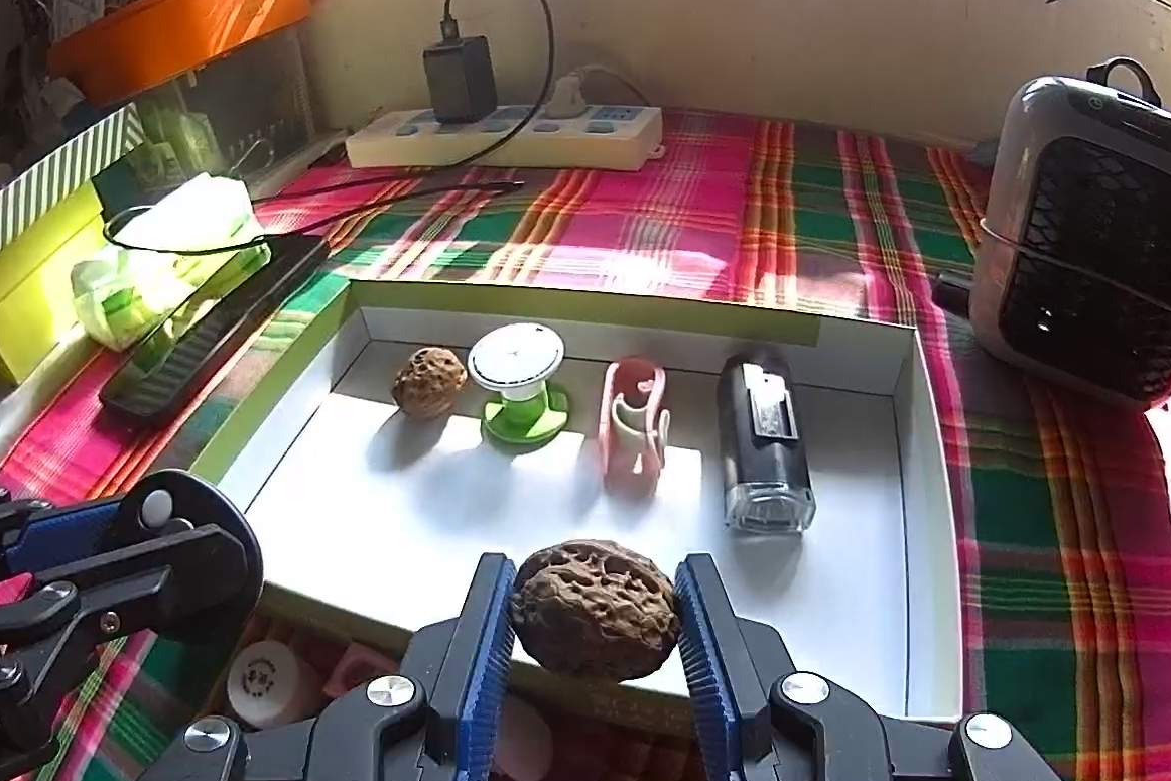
Operator: Which side of the image centre has room free of the orange bin seen at 159,37, right or left?
Robot: right
Operator: Relative to the walnut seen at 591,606, does the pink clip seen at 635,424 belong to the foreground or the background of the shot?
Robot: the background
